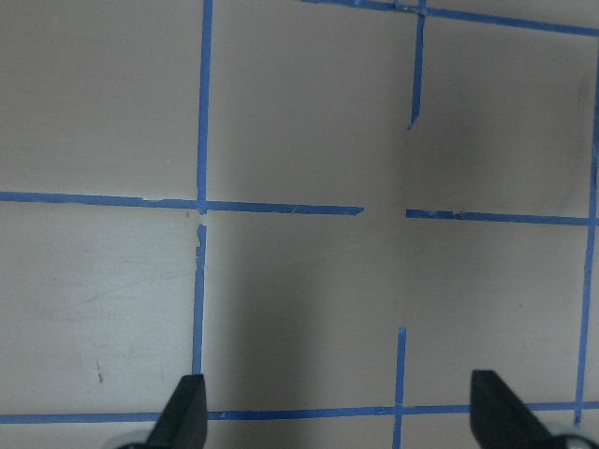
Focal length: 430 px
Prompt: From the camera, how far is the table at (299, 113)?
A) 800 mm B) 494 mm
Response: B) 494 mm

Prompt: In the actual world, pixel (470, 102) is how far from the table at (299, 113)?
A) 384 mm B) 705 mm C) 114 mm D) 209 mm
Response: D) 209 mm

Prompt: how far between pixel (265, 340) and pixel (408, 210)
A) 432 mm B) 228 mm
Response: B) 228 mm

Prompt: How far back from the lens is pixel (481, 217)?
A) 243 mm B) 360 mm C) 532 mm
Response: C) 532 mm

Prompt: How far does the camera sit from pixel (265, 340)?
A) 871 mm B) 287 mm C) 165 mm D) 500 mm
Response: D) 500 mm

